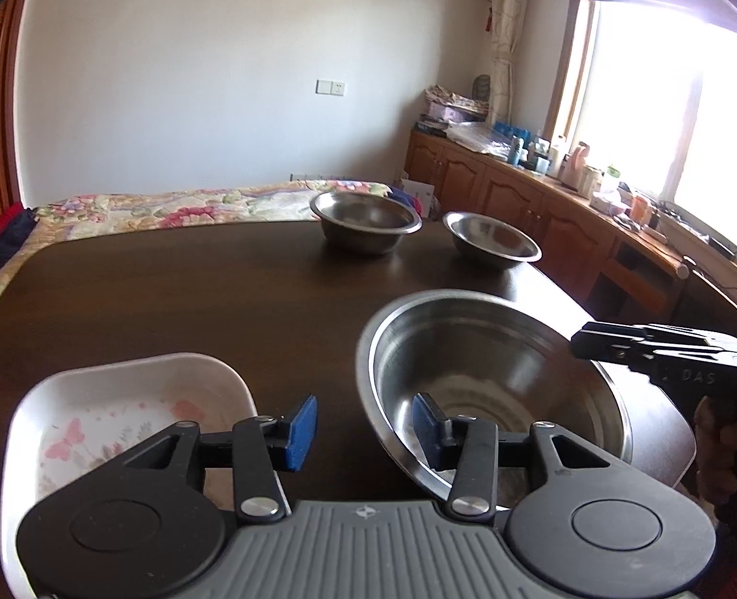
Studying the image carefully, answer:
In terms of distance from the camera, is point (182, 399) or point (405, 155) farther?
point (405, 155)

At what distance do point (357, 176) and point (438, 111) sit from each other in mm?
695

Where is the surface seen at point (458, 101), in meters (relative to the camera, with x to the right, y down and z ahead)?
(0.548, -1.226, 1.911)

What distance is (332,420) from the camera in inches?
8.69

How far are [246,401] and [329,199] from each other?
0.323 meters

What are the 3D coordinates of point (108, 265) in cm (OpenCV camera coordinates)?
(-28.8, -4.3, 32.0)

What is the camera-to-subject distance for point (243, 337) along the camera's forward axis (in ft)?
0.890

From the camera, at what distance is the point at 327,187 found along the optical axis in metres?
1.421

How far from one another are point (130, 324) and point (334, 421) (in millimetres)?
193

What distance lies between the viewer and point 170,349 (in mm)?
243

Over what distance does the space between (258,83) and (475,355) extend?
6.843ft

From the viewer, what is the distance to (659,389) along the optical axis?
0.995ft

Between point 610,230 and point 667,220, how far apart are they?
1.313ft

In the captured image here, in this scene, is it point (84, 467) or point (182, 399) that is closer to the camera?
point (84, 467)

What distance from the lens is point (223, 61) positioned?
1.557 m

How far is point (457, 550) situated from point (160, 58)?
2.246 m

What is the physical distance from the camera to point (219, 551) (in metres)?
0.044

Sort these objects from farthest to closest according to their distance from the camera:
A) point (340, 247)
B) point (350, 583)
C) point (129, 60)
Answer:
point (129, 60) > point (340, 247) > point (350, 583)

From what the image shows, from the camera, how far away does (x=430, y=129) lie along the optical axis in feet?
6.869

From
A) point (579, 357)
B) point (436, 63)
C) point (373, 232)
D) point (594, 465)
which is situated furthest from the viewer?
point (436, 63)

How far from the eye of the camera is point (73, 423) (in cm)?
15.0

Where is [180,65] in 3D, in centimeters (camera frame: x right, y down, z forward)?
(-103.0, -131.6, 146.1)

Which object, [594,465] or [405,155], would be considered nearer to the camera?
[594,465]
